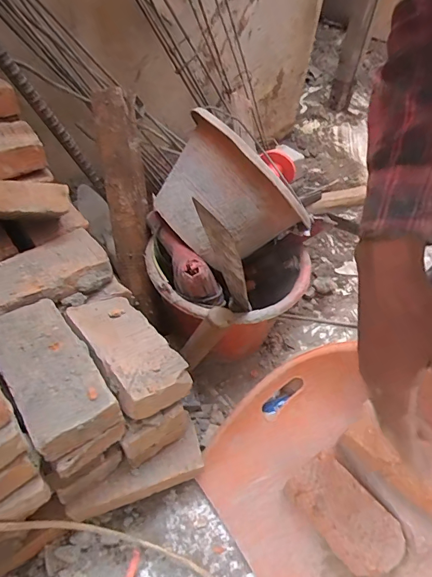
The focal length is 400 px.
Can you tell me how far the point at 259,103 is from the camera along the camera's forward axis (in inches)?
49.83

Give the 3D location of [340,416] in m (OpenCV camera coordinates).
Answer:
(0.211, 0.217, 0.677)

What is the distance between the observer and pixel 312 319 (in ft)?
2.857

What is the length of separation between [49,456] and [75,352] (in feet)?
0.368

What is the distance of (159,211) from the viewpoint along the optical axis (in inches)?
24.95

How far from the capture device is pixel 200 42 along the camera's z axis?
3.270 ft

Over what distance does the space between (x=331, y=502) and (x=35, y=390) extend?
432mm

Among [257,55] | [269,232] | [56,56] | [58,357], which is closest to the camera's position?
[58,357]

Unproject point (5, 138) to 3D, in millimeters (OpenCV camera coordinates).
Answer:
(-320, -228, 608)

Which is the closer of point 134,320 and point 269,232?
point 134,320

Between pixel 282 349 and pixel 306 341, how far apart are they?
0.202 ft

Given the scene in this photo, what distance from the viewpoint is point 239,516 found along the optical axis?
596 mm

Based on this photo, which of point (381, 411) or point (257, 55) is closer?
point (381, 411)

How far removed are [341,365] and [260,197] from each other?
31.8 centimetres

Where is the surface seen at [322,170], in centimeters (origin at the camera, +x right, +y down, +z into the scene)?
(35.6, -39.5, 133.7)

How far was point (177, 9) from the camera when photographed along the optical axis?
875 mm

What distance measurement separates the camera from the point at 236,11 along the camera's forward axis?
3.349ft

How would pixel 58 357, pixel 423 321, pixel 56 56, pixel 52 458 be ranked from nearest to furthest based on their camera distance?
pixel 423 321 < pixel 52 458 < pixel 58 357 < pixel 56 56

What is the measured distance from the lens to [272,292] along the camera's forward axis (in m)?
0.760

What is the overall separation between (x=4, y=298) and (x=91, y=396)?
0.196 metres

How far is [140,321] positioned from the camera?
552 mm

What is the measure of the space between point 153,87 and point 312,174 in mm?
586

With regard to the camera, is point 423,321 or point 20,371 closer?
point 423,321
